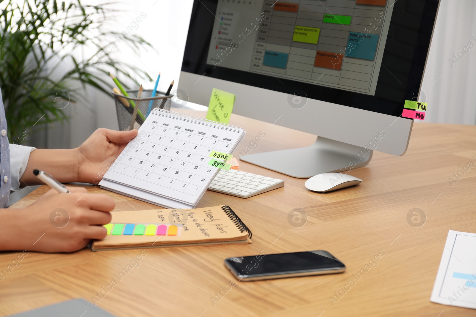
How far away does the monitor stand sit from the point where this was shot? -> The monitor stand has a depth from the camera of 0.948 m.
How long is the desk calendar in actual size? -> Judging from the image, the desk calendar is about 0.212 m long.
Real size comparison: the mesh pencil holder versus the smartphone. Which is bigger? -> When sizing up the mesh pencil holder and the smartphone, the larger one is the smartphone.
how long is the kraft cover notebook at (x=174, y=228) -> In real life, the kraft cover notebook at (x=174, y=228) is about 0.187 m long.
